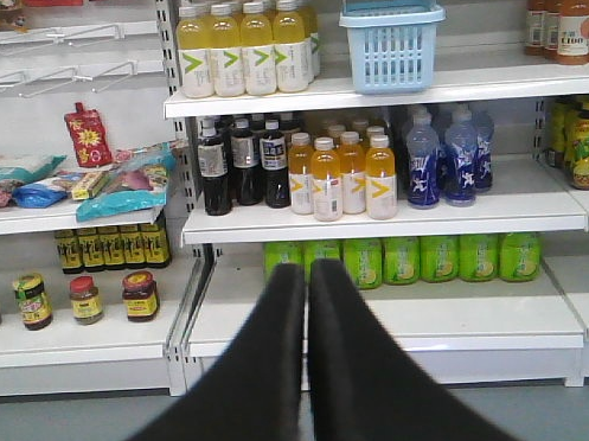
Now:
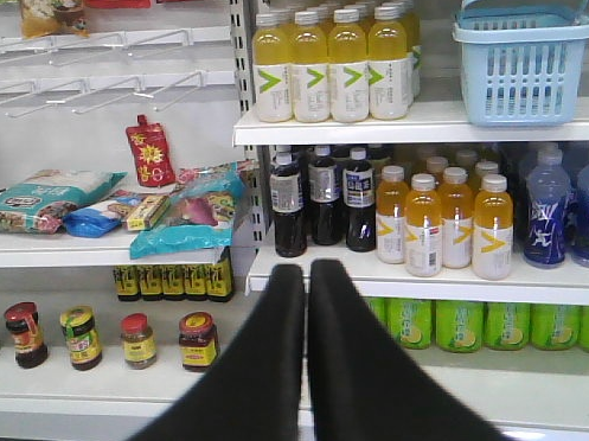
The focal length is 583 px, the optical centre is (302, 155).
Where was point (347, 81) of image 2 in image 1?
[257, 61]
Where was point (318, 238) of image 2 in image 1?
[242, 200]
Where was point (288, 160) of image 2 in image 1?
[213, 133]
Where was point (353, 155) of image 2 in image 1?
[268, 126]
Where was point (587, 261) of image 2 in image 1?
[456, 201]
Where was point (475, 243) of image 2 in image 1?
[368, 191]
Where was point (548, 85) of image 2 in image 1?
[410, 59]
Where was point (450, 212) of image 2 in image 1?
[347, 167]
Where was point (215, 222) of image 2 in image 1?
[151, 187]
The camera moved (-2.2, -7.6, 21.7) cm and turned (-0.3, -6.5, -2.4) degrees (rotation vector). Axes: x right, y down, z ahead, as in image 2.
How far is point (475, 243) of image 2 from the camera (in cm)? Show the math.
Match in image 1: (368, 191)
Lens distortion: small
With the camera's turn undone = (368, 191) rotated by (0.3, 6.5, 2.4) degrees = (435, 193)
Shift in y = 193 − 243 = -50 px
Pixels from centre = 193 − 155 = 38 px
Depth = (focal length × move down − pixels from centre × move ahead) ÷ shift = (583 × (-7.6) − 38 × 21.7) ÷ (-50) = (-4430.8 − 824.6) ÷ (-50) = -5255.4 ÷ (-50) = 105.1 cm
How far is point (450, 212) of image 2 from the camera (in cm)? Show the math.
Match in image 1: (347, 167)
Lens distortion: small
With the camera's turn undone = (347, 167) rotated by (0.3, 6.5, 2.4) degrees = (414, 167)
Shift in y = 167 − 212 = -45 px
Pixels from centre = 167 − 155 = 12 px
Depth = (focal length × move down − pixels from centre × move ahead) ÷ shift = (583 × (-7.6) − 12 × 21.7) ÷ (-45) = (-4430.8 − 260.4) ÷ (-45) = -4691.2 ÷ (-45) = 104.2 cm
